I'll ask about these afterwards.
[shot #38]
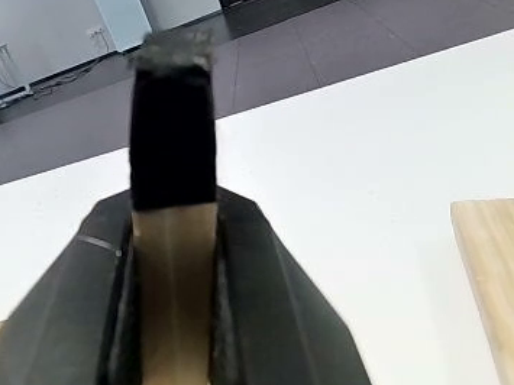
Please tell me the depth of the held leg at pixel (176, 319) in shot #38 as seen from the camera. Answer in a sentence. It's roughly 7.2 cm from the lens.
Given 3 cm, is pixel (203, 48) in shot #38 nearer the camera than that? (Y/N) N
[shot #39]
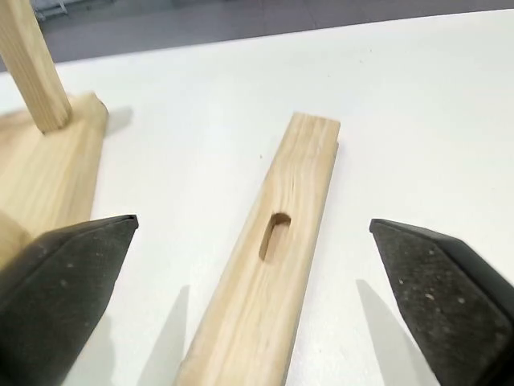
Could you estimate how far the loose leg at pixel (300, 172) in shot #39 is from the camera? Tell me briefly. Roughly 14.5 cm.
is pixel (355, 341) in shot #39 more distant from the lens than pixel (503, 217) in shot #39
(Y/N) N
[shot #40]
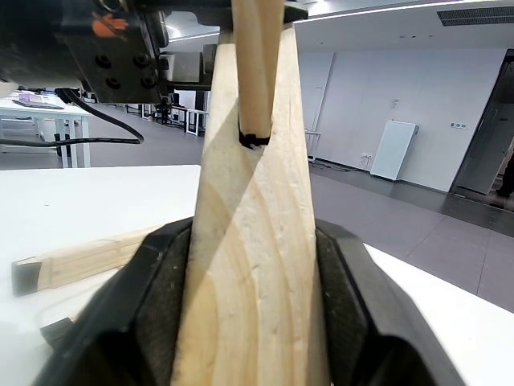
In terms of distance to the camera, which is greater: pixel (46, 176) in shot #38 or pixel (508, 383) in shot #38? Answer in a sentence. Pixel (46, 176) in shot #38 is more distant.
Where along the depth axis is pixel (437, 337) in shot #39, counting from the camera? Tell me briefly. Roughly 6.4 cm.
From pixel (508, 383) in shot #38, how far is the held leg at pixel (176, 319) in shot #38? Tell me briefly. Best guess: 11.2 cm.
